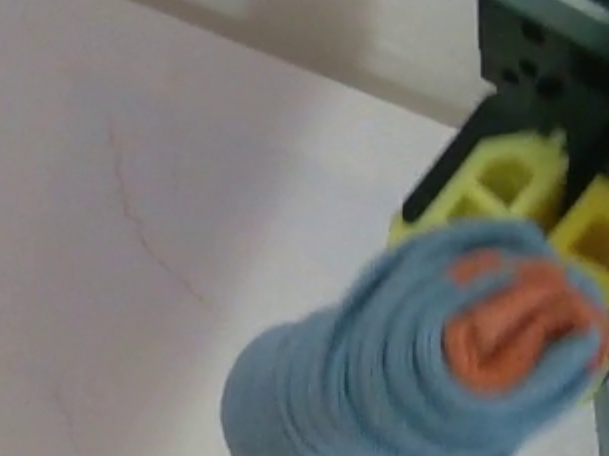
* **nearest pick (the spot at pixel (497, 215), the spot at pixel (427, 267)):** the spot at pixel (427, 267)
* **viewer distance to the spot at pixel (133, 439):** 335 millimeters
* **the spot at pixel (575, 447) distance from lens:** 429 millimeters
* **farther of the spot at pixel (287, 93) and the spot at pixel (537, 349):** the spot at pixel (287, 93)
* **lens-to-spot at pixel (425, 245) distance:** 159 millimeters
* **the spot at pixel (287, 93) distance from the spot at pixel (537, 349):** 503 millimeters
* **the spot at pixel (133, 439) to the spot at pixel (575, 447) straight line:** 236 millimeters
